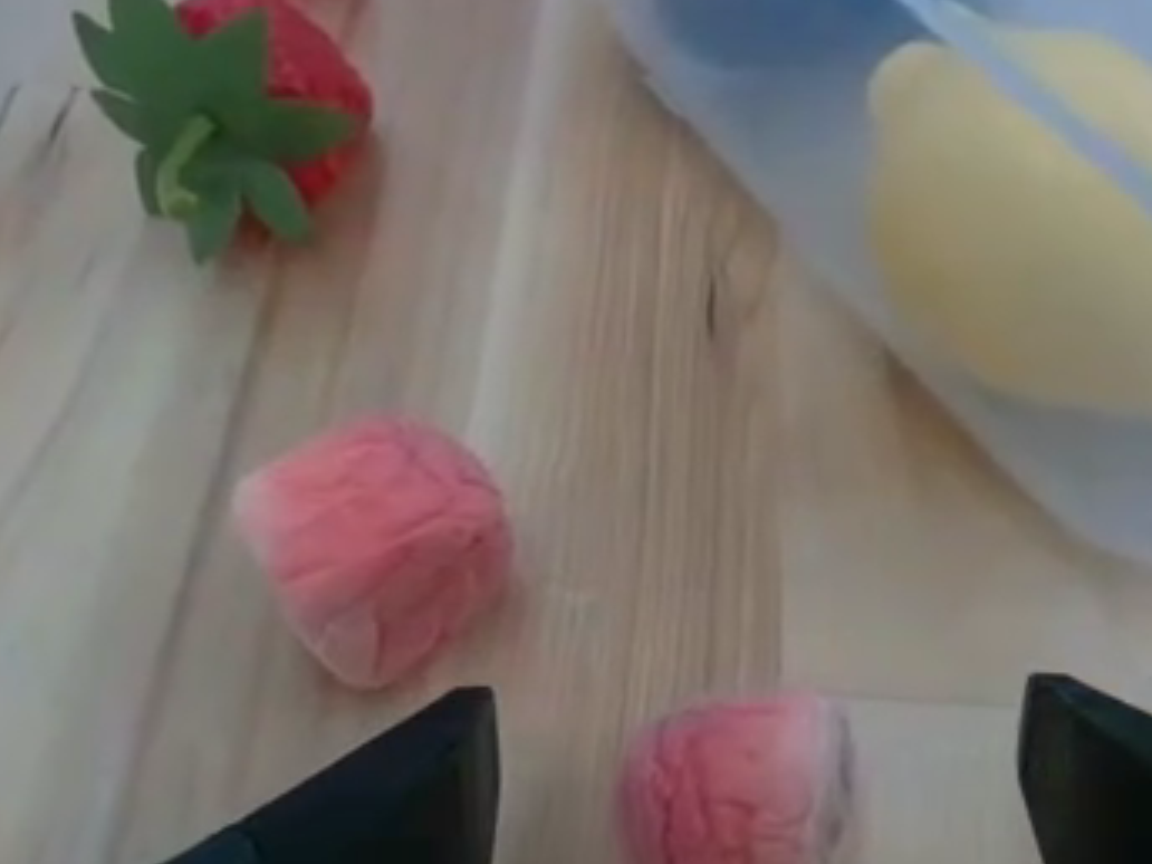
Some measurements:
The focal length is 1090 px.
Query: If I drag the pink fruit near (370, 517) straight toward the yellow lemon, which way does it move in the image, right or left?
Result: Right.
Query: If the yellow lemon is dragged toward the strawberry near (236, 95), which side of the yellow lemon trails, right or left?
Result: Right.
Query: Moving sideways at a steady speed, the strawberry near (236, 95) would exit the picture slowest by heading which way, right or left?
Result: Right.
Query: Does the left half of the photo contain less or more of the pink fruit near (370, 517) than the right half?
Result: More.
